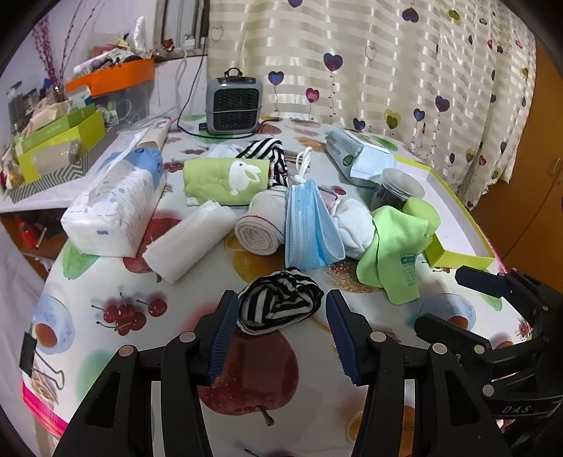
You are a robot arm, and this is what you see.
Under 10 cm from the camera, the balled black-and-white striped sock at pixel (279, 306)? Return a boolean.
false
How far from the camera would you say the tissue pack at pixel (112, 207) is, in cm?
15.2 cm
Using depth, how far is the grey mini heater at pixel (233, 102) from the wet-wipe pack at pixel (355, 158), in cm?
26.8 cm
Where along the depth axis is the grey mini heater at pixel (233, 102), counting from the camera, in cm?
37.0 cm
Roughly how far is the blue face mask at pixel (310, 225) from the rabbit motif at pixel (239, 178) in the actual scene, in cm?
10.6 cm
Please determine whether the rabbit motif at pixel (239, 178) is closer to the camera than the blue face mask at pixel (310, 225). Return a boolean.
false
